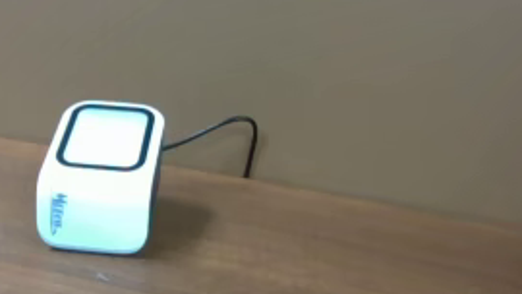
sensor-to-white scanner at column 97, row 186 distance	480 mm
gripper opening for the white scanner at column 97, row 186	92 mm
